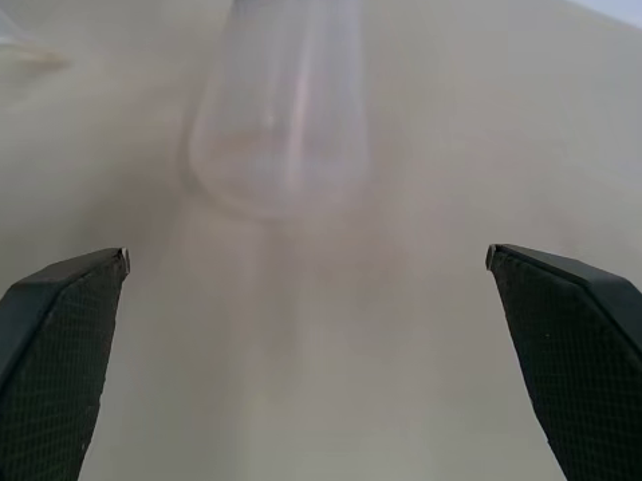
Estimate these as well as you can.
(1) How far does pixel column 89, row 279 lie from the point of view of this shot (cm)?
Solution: 8 cm.
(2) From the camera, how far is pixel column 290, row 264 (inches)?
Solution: 10 in.
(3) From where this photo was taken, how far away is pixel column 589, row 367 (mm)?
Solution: 74 mm.
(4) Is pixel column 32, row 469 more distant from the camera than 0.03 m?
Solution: Yes.
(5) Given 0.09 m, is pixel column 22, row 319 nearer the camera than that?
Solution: Yes.
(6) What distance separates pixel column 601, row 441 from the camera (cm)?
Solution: 7 cm.
